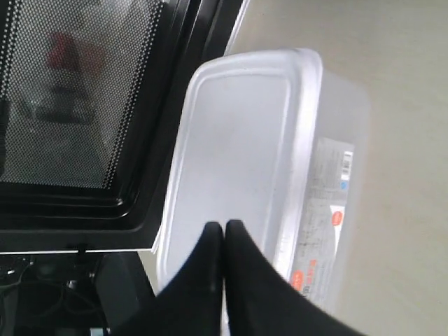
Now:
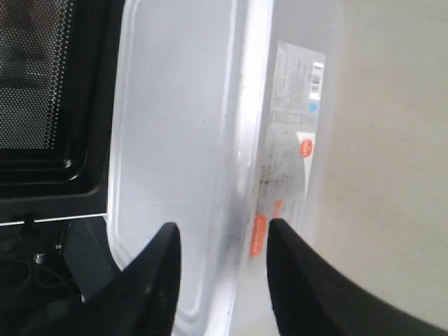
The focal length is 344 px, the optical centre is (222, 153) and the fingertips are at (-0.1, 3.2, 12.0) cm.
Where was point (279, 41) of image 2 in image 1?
[319, 137]
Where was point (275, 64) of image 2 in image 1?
[315, 155]
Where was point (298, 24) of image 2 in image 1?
[334, 123]
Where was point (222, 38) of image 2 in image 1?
[275, 131]
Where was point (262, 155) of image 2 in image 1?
[303, 223]
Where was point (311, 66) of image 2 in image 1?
[342, 154]
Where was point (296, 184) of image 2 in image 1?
[328, 247]
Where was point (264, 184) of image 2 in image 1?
[303, 246]
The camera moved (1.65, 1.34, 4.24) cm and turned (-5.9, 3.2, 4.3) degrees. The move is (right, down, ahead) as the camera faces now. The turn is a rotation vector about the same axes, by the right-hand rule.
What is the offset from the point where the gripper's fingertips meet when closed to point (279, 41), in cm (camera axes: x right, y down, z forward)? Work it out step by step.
In image 1: (319, 137)
Lens distortion: small
Without the rotation = (319, 137) rotated by (5.9, -3.2, -4.3) degrees = (297, 95)
Shift in y = 95 - 41 = 54 px
Pixels from centre = 95 - 153 = -58 px
Depth = (focal length * move down - pixels from centre * move ahead) / shift = (344 * 1.34 - (-58) * 4.24) / 54 = (460.96 - (-245.92)) / 54 = 706.88 / 54 = 13.1 cm
Right of the camera = (x - centre x) * depth / focal length = (279 - 222) * 13.1 / 344 = 2.2 cm
Down from the camera = (y - centre y) * depth / focal length = (41 - 153) * 13.1 / 344 = -4.3 cm
Offset = (right, down, depth) - fingertips = (2.2, -4.3, 13.1) - (-0.1, 3.2, 12.0) = (2.3, -7.5, 1.1) cm
Between the fingers? no
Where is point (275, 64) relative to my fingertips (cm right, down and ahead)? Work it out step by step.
In image 1: (315, 155)
Lens distortion: small
Without the rotation = (315, 155) rotated by (5.9, -3.2, -4.3) degrees = (294, 113)
Shift in y = 113 - 64 = 49 px
Pixels from centre = 113 - 153 = -40 px
Depth = (focal length * move down - pixels from centre * move ahead) / shift = (344 * 1.34 - (-40) * 4.24) / 49 = (460.96 - (-169.6)) / 49 = 630.56 / 49 = 12.9 cm
Right of the camera = (x - centre x) * depth / focal length = (275 - 222) * 12.9 / 344 = 2.0 cm
Down from the camera = (y - centre y) * depth / focal length = (64 - 153) * 12.9 / 344 = -3.3 cm
Offset = (right, down, depth) - fingertips = (2.0, -3.3, 12.9) - (-0.1, 3.2, 12.0) = (2.1, -6.5, 0.9) cm
Between the fingers? no
